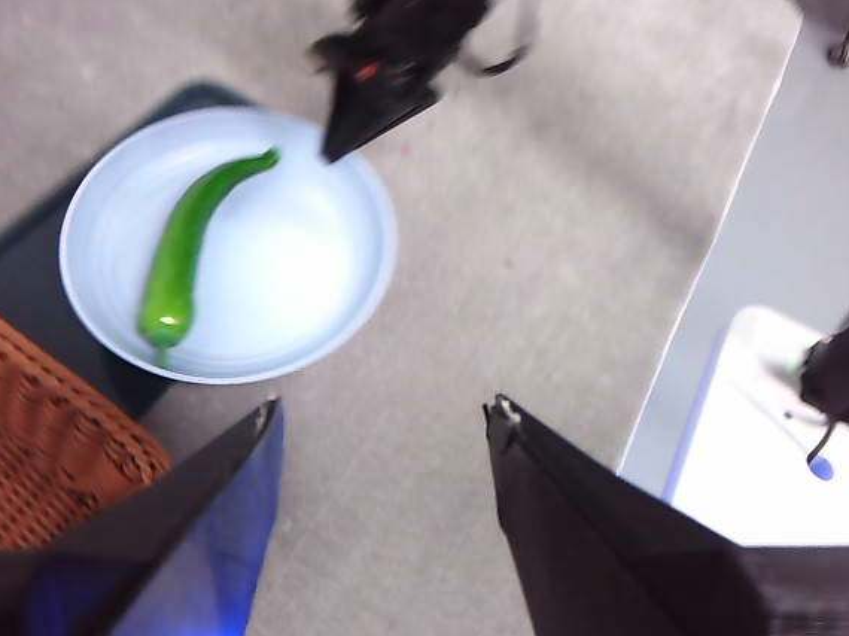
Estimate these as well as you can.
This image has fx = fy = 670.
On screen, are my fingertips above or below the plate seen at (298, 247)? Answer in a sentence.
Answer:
The fingertips appear below the plate seen at (298, 247) in the camera image.
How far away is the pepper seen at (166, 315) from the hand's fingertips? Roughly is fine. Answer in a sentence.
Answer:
The gap is 31 cm.
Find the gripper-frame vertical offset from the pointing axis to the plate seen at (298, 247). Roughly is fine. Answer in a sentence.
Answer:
In the gripper's own frame, the vertical correction needed to align with the plate seen at (298, 247) is 7 cm down.
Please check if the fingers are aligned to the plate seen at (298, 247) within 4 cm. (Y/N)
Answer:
N.
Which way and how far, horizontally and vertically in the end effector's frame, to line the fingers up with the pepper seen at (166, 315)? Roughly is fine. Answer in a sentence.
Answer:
The in-plane displacement from the gripper axis to the pepper seen at (166, 315) amounts to 13 cm to the left and 9 cm down.
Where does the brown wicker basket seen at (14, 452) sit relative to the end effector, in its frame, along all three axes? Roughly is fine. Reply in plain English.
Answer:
To get to the brown wicker basket: 21 cm to the left, 15 cm down and 21 cm forward.
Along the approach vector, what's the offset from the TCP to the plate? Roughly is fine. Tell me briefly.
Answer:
About 35 cm, forward only.
